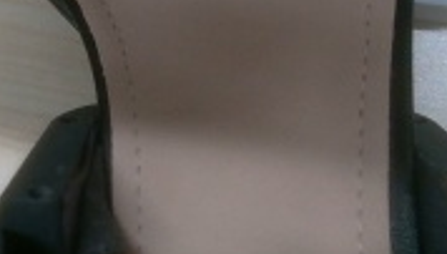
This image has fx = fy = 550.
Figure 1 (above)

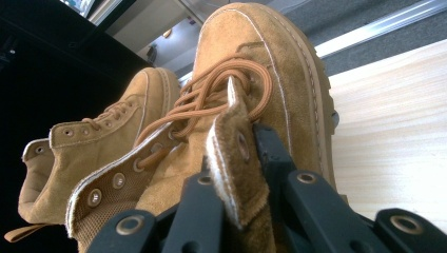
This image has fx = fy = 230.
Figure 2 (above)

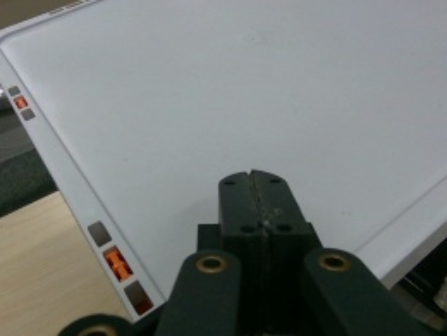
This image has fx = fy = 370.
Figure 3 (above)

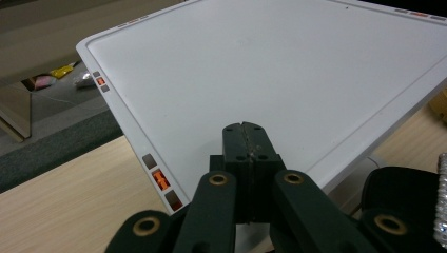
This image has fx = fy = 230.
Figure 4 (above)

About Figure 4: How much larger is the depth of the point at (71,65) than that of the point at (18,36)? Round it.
36 inches
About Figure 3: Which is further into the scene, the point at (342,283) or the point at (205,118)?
the point at (205,118)
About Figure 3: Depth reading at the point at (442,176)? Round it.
4 inches
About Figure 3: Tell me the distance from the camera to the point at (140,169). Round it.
6 inches
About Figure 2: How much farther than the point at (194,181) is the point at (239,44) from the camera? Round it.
3 inches
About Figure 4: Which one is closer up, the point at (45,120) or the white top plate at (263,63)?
the white top plate at (263,63)
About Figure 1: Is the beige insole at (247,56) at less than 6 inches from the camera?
yes
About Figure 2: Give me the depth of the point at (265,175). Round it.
3 inches
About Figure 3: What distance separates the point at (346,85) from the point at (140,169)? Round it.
4 inches
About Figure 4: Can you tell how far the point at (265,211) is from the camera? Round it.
3 inches
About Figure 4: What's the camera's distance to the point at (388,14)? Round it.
8 inches
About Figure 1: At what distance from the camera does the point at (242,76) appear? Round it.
3 inches
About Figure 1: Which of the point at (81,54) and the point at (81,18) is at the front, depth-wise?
the point at (81,18)
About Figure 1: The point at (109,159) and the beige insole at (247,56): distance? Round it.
1 inch
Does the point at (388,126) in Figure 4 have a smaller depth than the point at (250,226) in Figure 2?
no
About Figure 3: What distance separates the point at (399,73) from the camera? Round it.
7 inches
